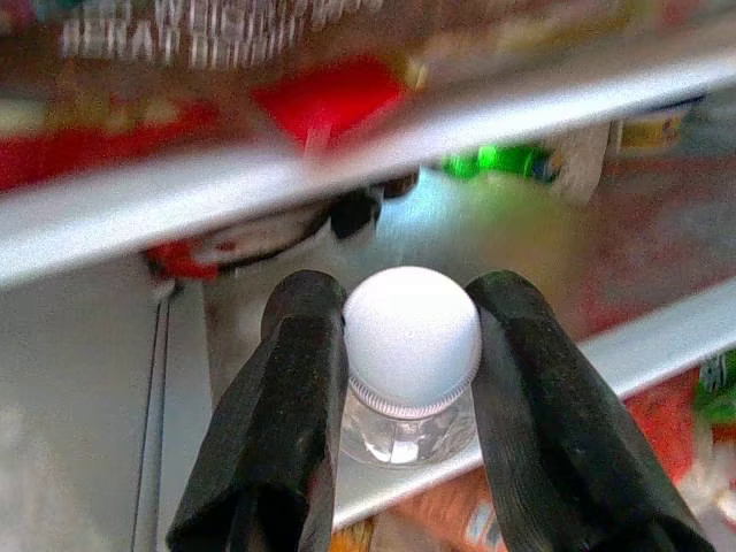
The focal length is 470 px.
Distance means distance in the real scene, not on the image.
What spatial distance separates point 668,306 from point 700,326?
0.79 inches

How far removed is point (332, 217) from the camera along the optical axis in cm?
38.1

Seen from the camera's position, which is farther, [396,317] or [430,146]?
[430,146]

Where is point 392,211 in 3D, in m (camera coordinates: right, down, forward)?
(0.021, -0.061, 0.446)

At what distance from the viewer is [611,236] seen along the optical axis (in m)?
0.357

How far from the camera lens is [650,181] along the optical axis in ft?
1.326

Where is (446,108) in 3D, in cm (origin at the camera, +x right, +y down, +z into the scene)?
(2.1, -4.5, 12.5)

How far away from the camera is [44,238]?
108 millimetres

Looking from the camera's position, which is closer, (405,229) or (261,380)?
(261,380)

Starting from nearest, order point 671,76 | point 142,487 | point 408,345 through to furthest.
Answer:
point 408,345 → point 671,76 → point 142,487

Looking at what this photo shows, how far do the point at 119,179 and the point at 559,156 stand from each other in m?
0.360

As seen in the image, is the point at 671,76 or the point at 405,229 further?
the point at 405,229

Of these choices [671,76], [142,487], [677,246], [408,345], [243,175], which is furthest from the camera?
[677,246]

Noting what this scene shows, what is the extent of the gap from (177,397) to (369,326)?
22.5 centimetres

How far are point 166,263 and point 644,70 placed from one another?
322 mm

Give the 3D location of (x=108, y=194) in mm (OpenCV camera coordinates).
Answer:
(-64, -19, 113)

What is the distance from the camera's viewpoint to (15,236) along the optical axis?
10.7 centimetres

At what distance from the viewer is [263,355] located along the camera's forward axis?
0.232ft

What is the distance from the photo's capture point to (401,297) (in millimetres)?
91

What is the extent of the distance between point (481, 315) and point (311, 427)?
0.044 metres

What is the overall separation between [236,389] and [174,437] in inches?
8.28

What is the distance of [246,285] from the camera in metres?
0.370

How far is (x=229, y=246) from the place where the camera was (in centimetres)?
36.1
